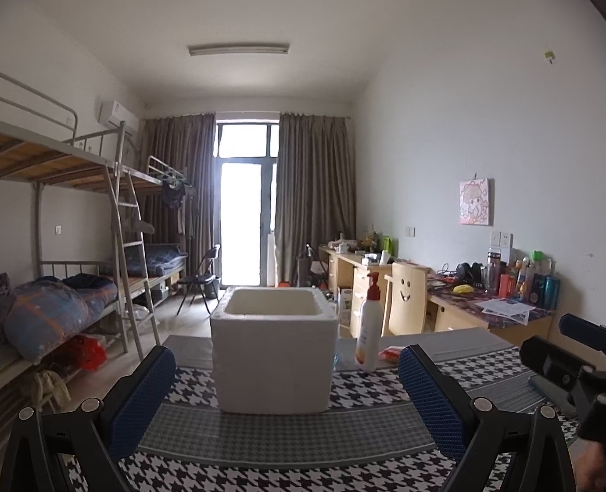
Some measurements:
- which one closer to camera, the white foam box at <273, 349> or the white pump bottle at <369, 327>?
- the white foam box
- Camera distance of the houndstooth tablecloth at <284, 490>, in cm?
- ~20.6 centimeters
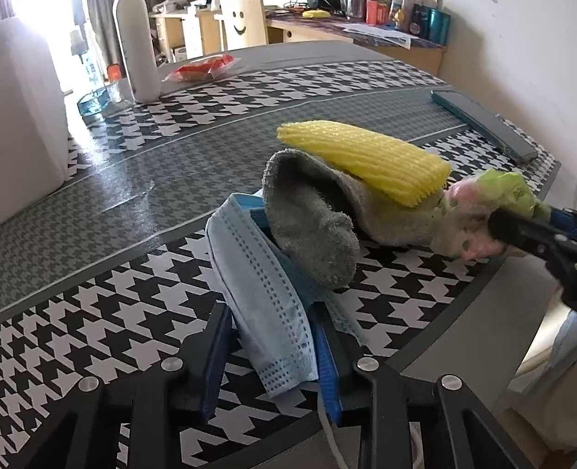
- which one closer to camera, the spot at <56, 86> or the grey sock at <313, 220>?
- the grey sock at <313, 220>
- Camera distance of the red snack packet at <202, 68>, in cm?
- ~31.5 centimeters
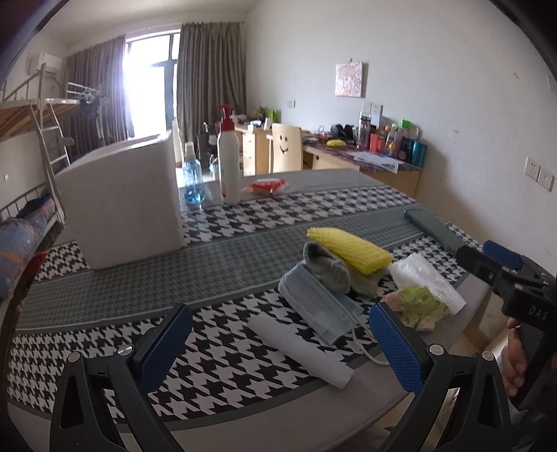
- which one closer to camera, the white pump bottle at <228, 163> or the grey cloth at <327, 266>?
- the grey cloth
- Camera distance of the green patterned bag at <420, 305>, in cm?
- ~18.4 centimeters
